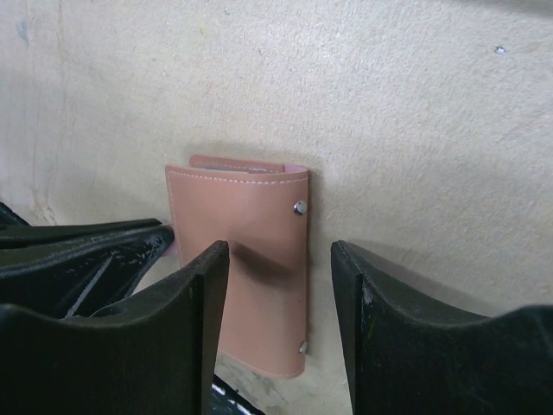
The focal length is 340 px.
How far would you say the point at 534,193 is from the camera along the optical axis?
10.8 cm

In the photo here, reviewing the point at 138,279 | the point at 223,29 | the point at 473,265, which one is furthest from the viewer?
the point at 138,279

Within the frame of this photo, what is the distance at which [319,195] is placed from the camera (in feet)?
0.49

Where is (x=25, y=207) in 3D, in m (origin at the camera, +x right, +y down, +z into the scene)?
(-0.250, -0.005, 0.327)

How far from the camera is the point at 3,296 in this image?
0.14 meters

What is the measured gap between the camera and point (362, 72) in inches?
4.94

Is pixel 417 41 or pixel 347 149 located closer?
pixel 417 41

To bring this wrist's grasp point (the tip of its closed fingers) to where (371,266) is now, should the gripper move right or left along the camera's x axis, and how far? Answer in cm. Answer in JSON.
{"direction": "right", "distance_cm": 3.0}

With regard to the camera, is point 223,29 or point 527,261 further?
point 223,29

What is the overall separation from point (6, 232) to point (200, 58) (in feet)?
0.41

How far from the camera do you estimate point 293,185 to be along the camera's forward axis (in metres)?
0.14

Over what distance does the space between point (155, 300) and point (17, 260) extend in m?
0.10

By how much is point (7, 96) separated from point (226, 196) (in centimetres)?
26.2

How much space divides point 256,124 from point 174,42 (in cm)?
6.3

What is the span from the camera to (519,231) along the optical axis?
113mm

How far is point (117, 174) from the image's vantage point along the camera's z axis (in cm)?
22.8

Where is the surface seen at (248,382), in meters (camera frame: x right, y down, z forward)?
(-0.022, 0.109, 0.217)

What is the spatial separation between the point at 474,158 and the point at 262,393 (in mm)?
183

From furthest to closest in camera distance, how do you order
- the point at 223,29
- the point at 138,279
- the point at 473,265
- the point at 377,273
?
the point at 138,279
the point at 223,29
the point at 473,265
the point at 377,273

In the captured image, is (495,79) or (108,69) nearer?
(495,79)

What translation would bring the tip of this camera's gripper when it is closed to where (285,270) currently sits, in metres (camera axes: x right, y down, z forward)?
(0.003, 0.010, 0.001)

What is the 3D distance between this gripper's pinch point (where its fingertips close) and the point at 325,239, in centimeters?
2.2

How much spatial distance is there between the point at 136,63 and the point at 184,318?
16.2 cm

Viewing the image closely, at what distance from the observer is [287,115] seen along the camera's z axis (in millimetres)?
148

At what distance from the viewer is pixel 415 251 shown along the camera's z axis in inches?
5.29

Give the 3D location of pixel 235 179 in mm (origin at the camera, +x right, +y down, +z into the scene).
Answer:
(-20, -14, 143)

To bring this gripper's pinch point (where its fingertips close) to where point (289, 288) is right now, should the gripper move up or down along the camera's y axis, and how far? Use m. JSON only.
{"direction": "down", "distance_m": 0.019}
